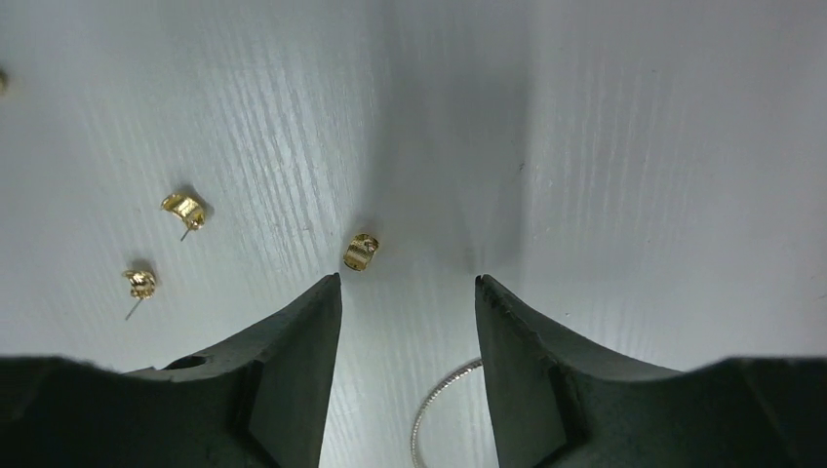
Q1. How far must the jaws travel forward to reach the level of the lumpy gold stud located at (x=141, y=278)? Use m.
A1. Around 0.005 metres forward.

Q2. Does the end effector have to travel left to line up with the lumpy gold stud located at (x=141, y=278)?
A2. Yes.

